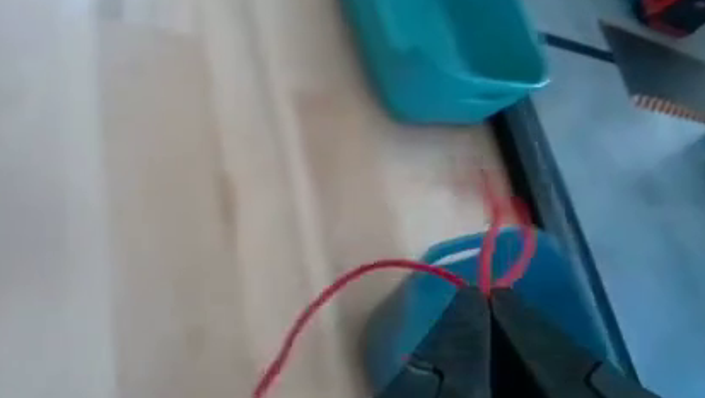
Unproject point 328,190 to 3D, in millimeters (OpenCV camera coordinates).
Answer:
(-11, -4, 291)

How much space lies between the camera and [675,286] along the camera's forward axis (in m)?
1.901

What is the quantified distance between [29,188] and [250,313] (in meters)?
0.095

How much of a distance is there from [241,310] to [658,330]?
188.6 centimetres

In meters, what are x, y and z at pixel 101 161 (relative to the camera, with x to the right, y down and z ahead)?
(-0.102, -0.015, 0.244)

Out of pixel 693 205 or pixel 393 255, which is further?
pixel 693 205

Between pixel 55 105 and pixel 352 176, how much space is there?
0.447 ft

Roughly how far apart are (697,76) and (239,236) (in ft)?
11.122

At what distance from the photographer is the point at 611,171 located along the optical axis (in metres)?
2.037

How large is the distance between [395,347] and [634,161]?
2233 mm

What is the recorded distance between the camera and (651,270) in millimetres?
1869

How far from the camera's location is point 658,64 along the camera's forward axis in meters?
2.706

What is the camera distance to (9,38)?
0.822 feet

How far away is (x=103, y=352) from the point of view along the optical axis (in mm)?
211

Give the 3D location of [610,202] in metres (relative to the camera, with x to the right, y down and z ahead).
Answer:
(0.947, 0.011, 1.936)

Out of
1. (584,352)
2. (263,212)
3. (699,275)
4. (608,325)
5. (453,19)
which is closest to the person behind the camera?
(584,352)

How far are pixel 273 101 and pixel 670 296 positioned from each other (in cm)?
199.7

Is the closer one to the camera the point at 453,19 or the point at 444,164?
the point at 444,164

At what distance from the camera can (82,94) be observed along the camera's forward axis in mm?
254

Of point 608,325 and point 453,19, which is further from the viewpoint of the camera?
point 608,325

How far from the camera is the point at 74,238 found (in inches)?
8.87

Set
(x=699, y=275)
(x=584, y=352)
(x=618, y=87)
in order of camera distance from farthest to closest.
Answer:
(x=618, y=87), (x=699, y=275), (x=584, y=352)

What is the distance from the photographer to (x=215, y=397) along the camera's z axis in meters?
0.221
